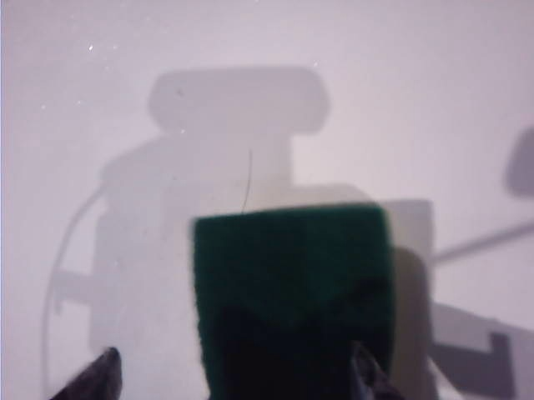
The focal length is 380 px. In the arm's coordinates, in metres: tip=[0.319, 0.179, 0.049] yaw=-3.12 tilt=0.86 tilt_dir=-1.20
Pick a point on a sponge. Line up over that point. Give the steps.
Sponge: at (292, 276)
Spot straight below the gripper: (286, 333)
Offset right in the picture ≈ 0.002 m
Offset up in the picture ≈ 0.019 m
Picture right, in the arm's axes = (cos(yaw), sin(yaw)) = (cos(-3.12), sin(-3.12)) = (-1.000, -0.022)
Picture up, in the arm's axes = (-sin(yaw), cos(yaw)) = (0.022, -1.000)
Move = offset right × picture right + offset up × picture up = 0.002 × (-1.000, -0.022) + 0.019 × (0.022, -1.000) = (-0.002, -0.019) m
Goal = tip + move = (0.319, 0.179) + (-0.002, -0.019) = (0.317, 0.160) m
Length of the move = √((-0.002)² + (-0.019)²) = 0.019 m
Lined up to begin with (within 0.02 m)? 0.019 < 0.02, so yes
